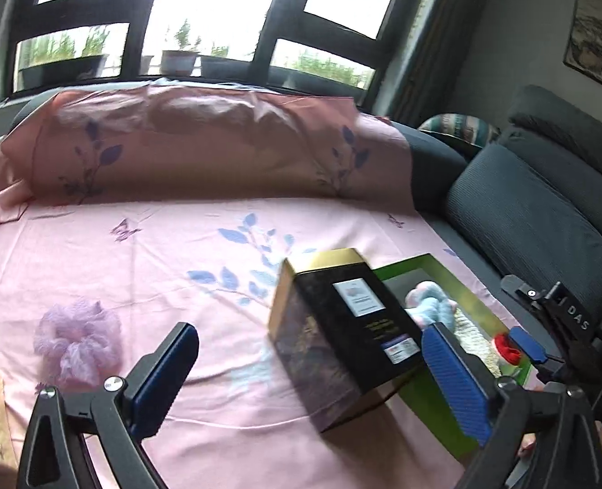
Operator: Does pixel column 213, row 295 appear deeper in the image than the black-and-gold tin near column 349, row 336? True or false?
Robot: True
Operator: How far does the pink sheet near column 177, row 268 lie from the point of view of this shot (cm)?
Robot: 36.6 cm
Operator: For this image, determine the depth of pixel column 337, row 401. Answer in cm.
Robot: 19.6 cm
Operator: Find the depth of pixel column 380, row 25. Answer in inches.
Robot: 42.0 in
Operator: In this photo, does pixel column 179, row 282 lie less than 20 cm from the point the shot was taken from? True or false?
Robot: False
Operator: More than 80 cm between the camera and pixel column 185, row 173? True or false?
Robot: False
